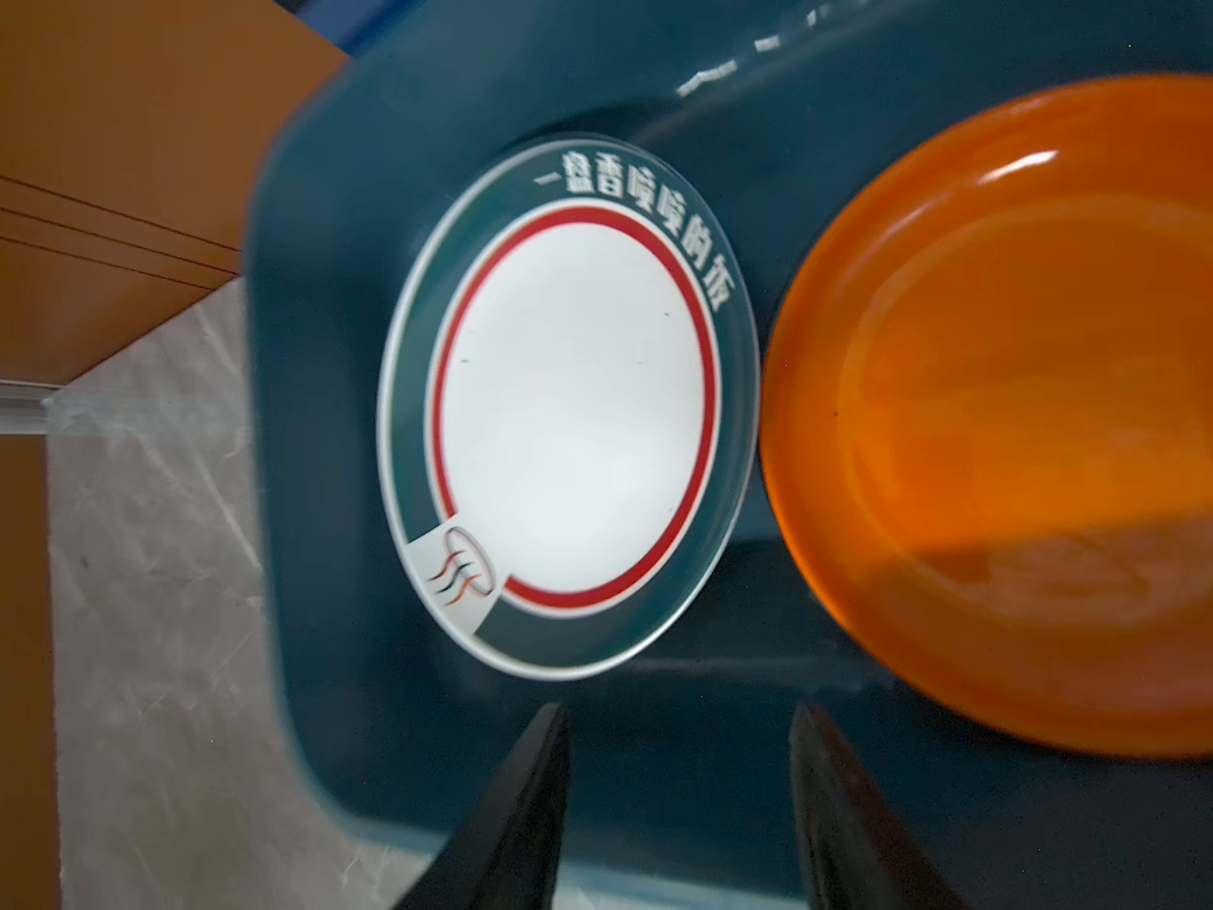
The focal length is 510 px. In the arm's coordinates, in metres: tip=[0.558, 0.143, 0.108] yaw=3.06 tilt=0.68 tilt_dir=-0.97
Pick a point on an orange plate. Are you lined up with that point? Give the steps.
Orange plate: pixel (1092, 425)
Going straight down, the gripper lands at: (793, 608)
Gap right in the image ≈ 0.082 m
Gap up in the image ≈ 0.056 m
Image right, in the arm's axes = (cos(yaw), sin(yaw)) = (cos(3.06), sin(3.06)) = (-0.997, 0.082)
Image up, in the arm's axes = (-sin(yaw), cos(yaw)) = (-0.082, -0.997)
Move = gap right × image right + gap up × image up = 0.082 × (-0.997, 0.082) + 0.056 × (-0.082, -0.997) = (-0.086, -0.049) m
New position = tip + move = (0.558, 0.143) + (-0.086, -0.049) = (0.472, 0.094) m
Length of the move = √((-0.086)² + (-0.049)²) = 0.099 m
Lined up (within 0.02 m)? 0.099 ≥ 0.02, so no
